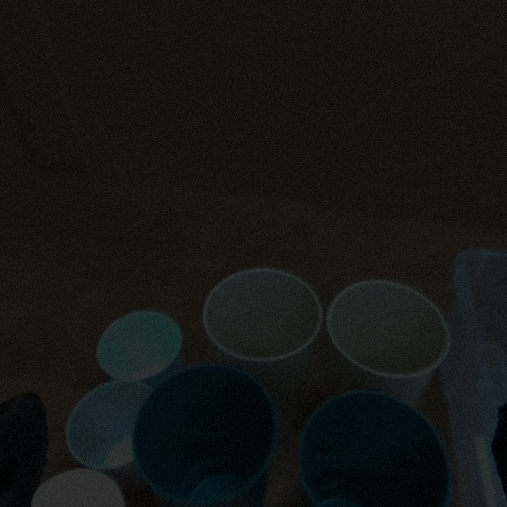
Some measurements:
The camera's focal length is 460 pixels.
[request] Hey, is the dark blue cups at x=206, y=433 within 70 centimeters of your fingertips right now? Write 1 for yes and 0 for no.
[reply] 1
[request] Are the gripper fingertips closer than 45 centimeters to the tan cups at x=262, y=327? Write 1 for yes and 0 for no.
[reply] 1
